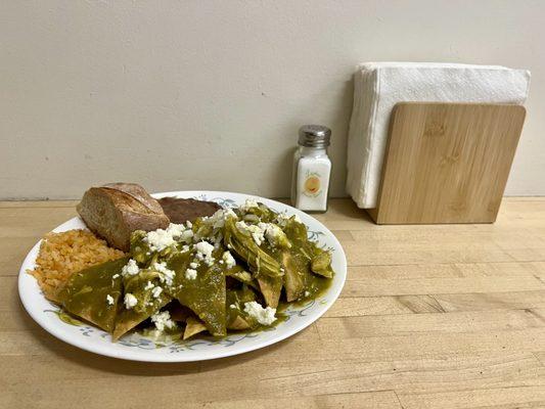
Query: How wide does the hand have to open to take the glass salt shaker at pixel (311,169), in centimetres? Round it. Answer in JSON.
Result: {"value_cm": 4}
Query: Tell me the actual length of the glass salt shaker at pixel (311,169). Use centimetres. Round it. Answer in JSON.
Result: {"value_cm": 10}
Query: Please tell me the depth of the fried tortilla chip at pixel (201,291) as seen from the camera. Use centimetres. Round it. Answer in JSON.
Result: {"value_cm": 50}
Query: Compute the depth of the salt shaker metal cap at pixel (314,136) in camera coordinates. Use centimetres. Round it. Answer in JSON.
Result: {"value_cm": 68}
Query: The salt shaker metal cap at pixel (314,136): how long, in centimetres? Round it. Answer in JSON.
Result: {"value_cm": 3}
